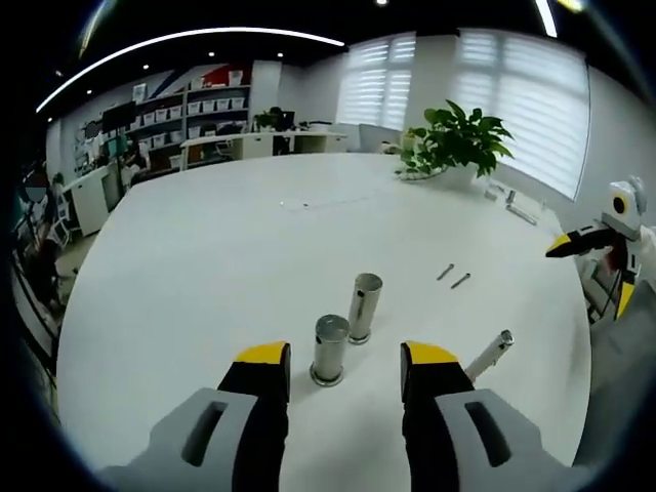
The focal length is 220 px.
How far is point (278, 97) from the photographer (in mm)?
4126

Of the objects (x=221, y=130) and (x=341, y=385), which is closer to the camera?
(x=341, y=385)

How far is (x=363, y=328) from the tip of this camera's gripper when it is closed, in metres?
0.057

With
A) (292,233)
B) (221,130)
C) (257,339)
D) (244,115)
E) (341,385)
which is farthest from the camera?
(244,115)

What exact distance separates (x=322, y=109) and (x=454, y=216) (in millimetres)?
4556

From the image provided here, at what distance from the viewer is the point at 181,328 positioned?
0.156 m

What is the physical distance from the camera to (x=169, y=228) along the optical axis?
0.297 metres

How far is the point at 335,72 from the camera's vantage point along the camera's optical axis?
10.875 feet

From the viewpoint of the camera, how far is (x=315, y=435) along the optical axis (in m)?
0.106

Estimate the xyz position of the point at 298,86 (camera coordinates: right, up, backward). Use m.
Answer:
(-1.085, 4.117, -4.239)

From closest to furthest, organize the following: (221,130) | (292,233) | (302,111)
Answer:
(292,233)
(221,130)
(302,111)

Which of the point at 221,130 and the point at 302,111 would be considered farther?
the point at 302,111

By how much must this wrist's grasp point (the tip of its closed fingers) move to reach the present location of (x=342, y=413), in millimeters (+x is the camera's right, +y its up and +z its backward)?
(-3, -58, -7)

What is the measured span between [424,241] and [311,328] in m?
0.251

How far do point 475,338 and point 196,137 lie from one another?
5.228m

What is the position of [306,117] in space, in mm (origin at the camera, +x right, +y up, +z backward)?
(-822, 3128, -4372)

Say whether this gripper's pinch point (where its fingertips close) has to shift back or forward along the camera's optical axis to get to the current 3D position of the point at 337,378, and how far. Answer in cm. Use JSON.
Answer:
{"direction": "forward", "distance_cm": 3.0}

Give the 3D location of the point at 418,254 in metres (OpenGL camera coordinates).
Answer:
(0.115, -0.007, -0.313)

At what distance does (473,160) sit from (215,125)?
4.977 m

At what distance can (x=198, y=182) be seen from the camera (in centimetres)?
51.7

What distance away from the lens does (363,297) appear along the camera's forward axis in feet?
0.491

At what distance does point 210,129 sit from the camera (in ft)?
11.617

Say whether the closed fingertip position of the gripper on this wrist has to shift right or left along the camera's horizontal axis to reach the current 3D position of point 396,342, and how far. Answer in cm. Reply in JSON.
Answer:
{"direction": "right", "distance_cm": 4.6}

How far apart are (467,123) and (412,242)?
2.250 feet

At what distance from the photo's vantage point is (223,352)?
0.149 meters

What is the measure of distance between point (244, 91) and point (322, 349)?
17.851 ft

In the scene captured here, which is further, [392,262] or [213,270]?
[392,262]
